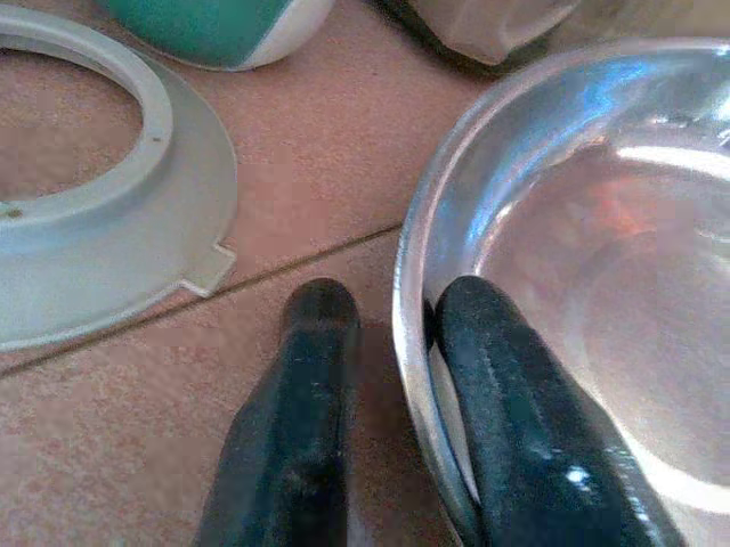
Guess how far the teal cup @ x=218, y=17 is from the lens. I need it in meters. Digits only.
0.114
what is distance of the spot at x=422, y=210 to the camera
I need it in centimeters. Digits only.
10.8
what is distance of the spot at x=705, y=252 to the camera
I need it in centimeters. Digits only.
15.1
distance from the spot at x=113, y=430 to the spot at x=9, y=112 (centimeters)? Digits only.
7.9
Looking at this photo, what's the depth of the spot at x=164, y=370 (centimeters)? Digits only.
9.2
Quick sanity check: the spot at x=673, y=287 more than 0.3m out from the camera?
No.
